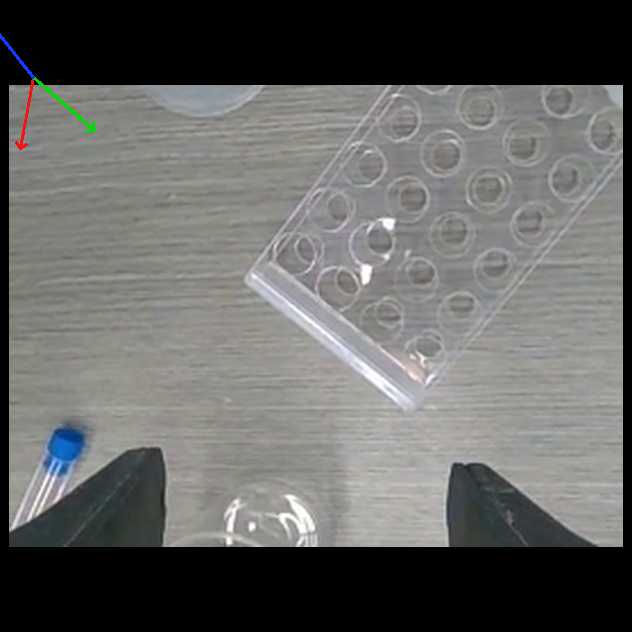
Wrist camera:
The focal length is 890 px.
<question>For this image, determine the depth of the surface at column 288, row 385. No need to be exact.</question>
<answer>~35 cm</answer>
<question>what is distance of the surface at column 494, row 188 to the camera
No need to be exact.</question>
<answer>~32 cm</answer>
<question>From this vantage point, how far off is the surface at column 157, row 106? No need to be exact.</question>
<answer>~34 cm</answer>
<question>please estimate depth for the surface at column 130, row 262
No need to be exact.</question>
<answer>~35 cm</answer>
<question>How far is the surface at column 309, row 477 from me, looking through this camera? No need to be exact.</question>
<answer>~35 cm</answer>
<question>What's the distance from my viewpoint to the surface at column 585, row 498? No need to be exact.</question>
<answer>~33 cm</answer>
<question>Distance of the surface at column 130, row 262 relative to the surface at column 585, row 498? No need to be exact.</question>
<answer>~20 cm</answer>
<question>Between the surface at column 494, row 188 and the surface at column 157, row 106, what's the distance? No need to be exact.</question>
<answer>~13 cm</answer>
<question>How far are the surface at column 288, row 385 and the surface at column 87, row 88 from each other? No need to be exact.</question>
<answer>~14 cm</answer>
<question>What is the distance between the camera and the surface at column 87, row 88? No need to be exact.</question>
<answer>~35 cm</answer>
